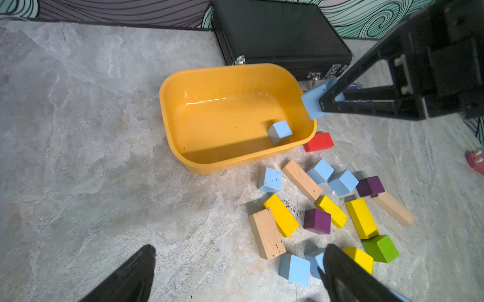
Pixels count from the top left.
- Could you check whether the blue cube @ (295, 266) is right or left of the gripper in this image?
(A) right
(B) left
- A
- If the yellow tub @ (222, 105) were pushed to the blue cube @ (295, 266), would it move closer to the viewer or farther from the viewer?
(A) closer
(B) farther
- A
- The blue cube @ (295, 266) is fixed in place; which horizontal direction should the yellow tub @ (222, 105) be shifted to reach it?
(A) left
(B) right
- B
